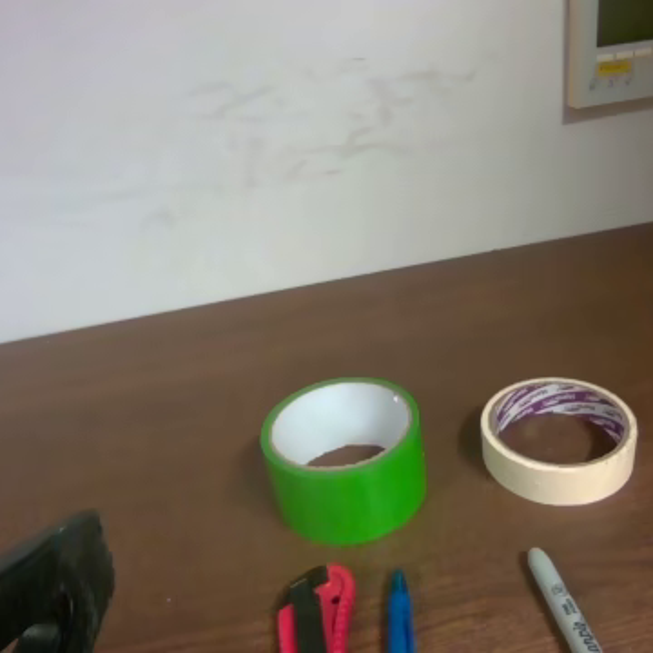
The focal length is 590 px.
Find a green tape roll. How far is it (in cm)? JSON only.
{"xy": [349, 501], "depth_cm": 30.4}
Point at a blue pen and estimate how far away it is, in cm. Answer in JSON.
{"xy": [401, 628], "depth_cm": 26.2}
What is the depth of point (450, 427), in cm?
39.8
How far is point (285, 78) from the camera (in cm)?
53.7
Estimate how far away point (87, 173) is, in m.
0.538
